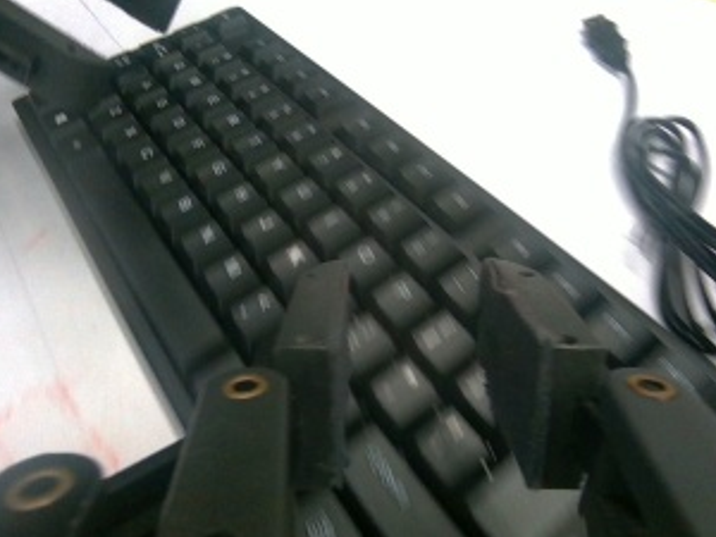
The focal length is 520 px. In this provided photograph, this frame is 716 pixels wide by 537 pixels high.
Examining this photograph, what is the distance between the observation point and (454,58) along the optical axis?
0.908 feet

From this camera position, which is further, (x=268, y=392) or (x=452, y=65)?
(x=452, y=65)

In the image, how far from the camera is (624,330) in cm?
14.6

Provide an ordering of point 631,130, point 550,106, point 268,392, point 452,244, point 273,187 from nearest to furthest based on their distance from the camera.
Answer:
point 268,392
point 452,244
point 273,187
point 631,130
point 550,106

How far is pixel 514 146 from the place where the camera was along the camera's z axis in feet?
0.760

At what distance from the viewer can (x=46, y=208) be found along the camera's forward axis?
22.4 centimetres

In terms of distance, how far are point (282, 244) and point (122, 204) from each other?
0.069 meters

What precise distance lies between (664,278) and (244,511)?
0.583 feet

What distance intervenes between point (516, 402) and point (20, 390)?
16.4 centimetres

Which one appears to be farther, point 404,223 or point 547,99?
point 547,99

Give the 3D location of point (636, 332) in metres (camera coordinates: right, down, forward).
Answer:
(0.079, 0.018, 0.146)

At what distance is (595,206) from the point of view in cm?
20.8

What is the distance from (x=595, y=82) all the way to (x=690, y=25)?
0.087 m

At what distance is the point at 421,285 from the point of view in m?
0.166

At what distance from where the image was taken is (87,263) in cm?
20.4

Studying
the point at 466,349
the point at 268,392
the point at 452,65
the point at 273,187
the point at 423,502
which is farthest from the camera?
the point at 452,65

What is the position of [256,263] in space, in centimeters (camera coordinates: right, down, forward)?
(-3.4, -0.2, 17.6)

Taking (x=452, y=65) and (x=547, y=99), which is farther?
(x=452, y=65)

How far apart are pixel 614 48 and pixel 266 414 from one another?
0.280 m

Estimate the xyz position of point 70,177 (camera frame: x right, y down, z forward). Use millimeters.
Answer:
(-117, -37, 213)

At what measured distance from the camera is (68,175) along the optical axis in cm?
21.5

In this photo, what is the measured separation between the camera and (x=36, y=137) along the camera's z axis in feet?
0.764

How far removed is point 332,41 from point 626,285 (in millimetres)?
205
